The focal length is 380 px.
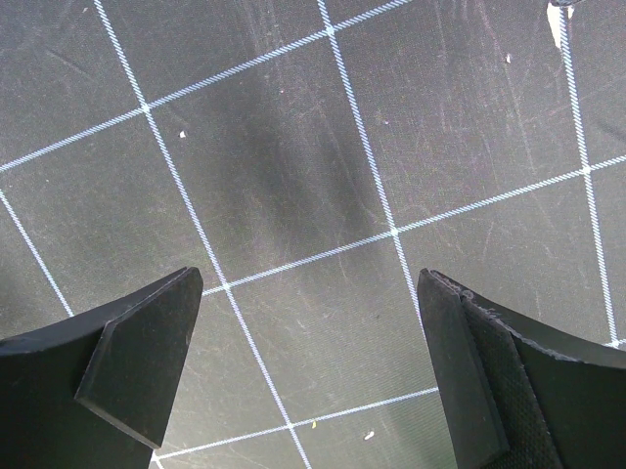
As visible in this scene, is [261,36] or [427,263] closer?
[261,36]

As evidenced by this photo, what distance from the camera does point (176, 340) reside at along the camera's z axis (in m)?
0.125

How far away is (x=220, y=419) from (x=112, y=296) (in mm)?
110

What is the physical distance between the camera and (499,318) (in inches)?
3.68

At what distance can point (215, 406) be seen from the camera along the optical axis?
0.844 feet

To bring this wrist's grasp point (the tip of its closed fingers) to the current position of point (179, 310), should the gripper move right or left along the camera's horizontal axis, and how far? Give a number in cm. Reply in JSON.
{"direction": "left", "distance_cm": 4.2}

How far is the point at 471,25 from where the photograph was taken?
18.2 cm

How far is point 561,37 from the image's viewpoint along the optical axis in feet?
0.595

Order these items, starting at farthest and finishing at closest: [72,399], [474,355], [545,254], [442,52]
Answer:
[545,254], [442,52], [474,355], [72,399]

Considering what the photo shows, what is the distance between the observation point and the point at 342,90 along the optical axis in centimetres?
19.4

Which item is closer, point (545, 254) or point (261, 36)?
point (261, 36)

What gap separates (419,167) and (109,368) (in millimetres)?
169

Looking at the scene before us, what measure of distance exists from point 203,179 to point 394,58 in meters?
0.118

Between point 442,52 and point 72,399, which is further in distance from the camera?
point 442,52

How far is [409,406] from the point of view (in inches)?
9.77

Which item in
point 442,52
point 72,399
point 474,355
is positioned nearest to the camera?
point 72,399

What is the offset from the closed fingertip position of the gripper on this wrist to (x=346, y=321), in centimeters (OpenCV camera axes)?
(2.2, 3.5, 8.3)

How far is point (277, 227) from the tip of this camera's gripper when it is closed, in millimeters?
74

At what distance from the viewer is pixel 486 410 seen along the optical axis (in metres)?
0.091

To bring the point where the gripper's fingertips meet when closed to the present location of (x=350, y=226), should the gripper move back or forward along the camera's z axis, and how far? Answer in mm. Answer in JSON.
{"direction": "forward", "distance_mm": 66}

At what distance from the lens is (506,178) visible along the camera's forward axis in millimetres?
202

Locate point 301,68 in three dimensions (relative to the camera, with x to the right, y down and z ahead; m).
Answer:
(-0.006, -0.083, 0.193)

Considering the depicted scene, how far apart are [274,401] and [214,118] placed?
181mm

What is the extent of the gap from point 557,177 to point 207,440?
0.275 meters

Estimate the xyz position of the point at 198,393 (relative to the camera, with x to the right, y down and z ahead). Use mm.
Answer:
(-78, 107, 255)

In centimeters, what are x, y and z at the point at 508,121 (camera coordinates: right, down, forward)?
(9.9, -5.7, 19.4)

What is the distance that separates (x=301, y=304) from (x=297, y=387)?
0.060 meters
